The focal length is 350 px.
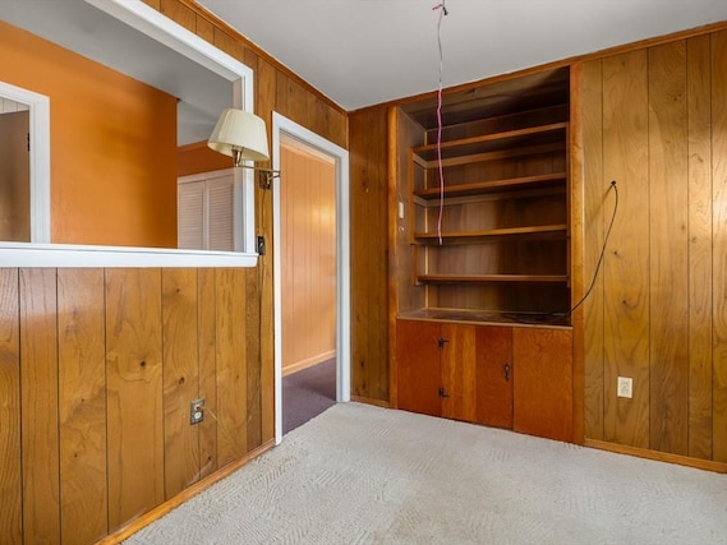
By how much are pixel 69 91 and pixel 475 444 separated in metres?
3.31

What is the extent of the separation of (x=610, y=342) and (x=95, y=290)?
2552mm

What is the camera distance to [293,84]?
2312 mm

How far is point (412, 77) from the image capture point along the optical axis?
230cm

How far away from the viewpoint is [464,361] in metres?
2.38

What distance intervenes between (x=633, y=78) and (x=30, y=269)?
2.94 metres

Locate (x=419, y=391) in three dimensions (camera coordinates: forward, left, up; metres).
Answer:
(2.55, -0.42, -0.86)

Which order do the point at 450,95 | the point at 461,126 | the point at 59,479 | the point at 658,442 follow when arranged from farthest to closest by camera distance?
the point at 461,126 → the point at 450,95 → the point at 658,442 → the point at 59,479

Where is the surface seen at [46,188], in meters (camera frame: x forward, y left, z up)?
(2.20, 1.88, 0.50)

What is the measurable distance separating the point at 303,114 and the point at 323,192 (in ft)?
6.28

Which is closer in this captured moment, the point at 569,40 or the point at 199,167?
the point at 569,40

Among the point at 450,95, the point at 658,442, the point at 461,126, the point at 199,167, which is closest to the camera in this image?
the point at 658,442

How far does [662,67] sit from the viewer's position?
1.87 meters

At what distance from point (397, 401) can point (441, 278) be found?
0.98m

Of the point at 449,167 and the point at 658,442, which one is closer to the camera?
the point at 658,442

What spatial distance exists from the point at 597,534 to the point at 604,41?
2.42m

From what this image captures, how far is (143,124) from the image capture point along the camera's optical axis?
8.83 ft

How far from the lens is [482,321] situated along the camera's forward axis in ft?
7.78

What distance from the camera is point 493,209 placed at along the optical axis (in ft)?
8.99

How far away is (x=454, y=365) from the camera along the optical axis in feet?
7.91

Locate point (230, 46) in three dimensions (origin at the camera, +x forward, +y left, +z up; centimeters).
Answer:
(189, 69, 118)

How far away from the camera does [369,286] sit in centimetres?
279

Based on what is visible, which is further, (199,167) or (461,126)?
(199,167)
